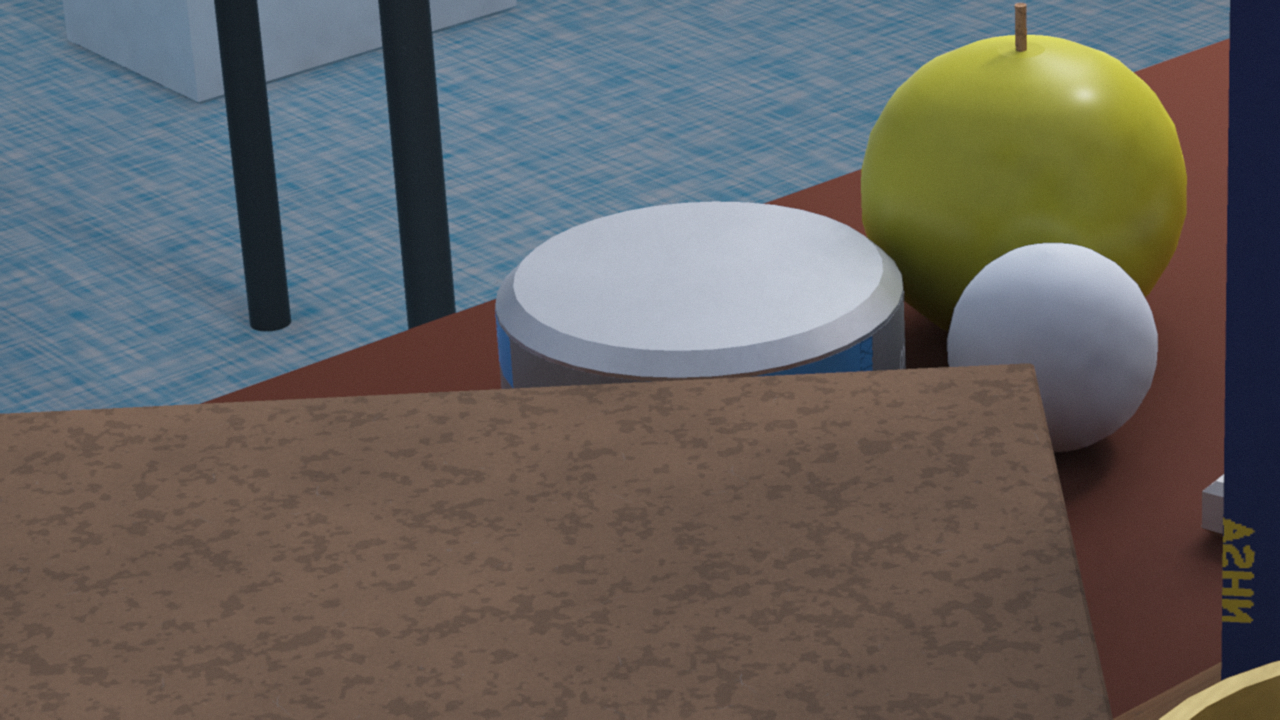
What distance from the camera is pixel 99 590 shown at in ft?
2.006

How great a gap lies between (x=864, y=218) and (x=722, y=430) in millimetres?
145

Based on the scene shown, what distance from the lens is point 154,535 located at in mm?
629

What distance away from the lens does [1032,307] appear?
72.3cm

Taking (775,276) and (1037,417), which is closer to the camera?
(1037,417)

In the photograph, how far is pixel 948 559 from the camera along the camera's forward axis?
0.604 meters

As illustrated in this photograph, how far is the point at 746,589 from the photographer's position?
59.9cm

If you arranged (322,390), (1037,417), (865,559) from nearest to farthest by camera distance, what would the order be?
(865,559), (1037,417), (322,390)

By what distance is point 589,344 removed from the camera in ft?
2.379

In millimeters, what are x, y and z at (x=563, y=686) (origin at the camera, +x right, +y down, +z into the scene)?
(-12, 52, 573)

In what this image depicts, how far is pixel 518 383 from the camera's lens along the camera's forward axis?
743 mm

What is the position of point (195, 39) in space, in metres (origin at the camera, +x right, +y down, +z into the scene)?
(-0.344, -0.248, 2.804)

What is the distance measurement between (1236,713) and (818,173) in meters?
2.180

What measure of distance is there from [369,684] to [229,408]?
0.111m

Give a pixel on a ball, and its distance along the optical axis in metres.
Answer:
(1062, 335), 0.721 metres

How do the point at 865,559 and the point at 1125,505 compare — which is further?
the point at 1125,505

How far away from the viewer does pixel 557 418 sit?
662 mm

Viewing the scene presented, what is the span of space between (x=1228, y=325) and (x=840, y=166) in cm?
209.9
